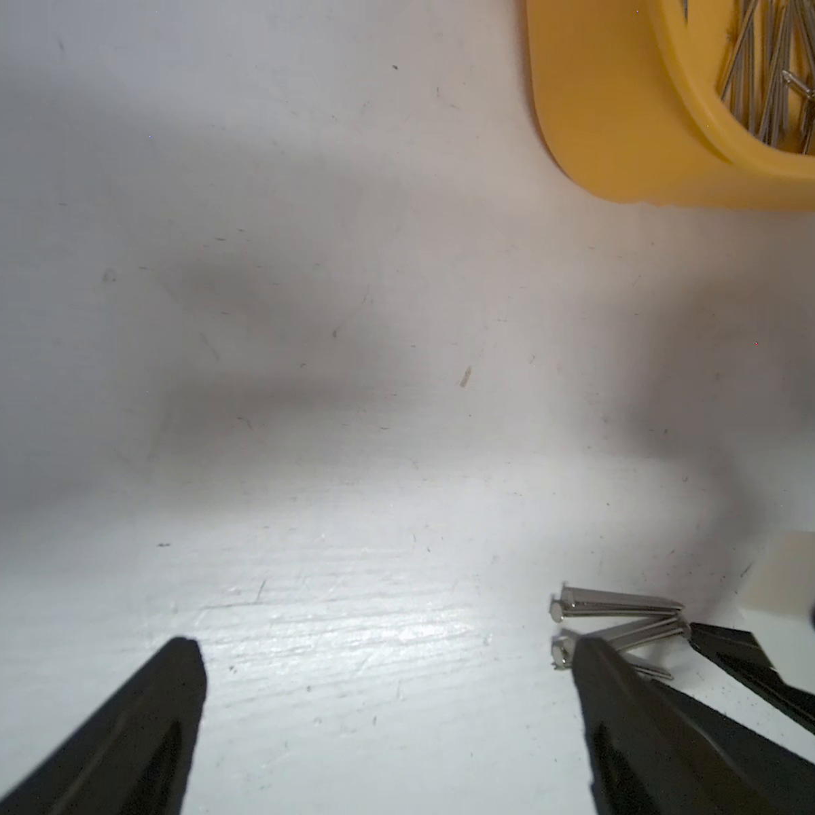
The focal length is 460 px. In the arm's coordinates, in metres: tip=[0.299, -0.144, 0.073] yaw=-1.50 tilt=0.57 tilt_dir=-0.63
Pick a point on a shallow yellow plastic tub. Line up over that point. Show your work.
Shallow yellow plastic tub: at (641, 131)
Going straight down, the gripper lands at: (321, 553)
Offset right in the image ≈ 0.086 m
Offset up in the image ≈ 0.123 m
Image right, in the arm's axes = (cos(yaw), sin(yaw)) = (cos(-1.50), sin(-1.50)) = (0.071, -0.997)
Image up, in the arm's axes = (-sin(yaw), cos(yaw)) = (0.997, 0.071)
Move = offset right · image right + offset up · image up = 0.086 · (0.071, -0.997) + 0.123 · (0.997, 0.071) = (0.129, -0.077) m
Target = tip + move = (0.299, -0.144) + (0.129, -0.077) = (0.428, -0.221) m
Length of the move = √(0.129² + (-0.077)²) = 0.150 m
Already lined up (within 0.02 m)? 0.150 ≥ 0.02, so no
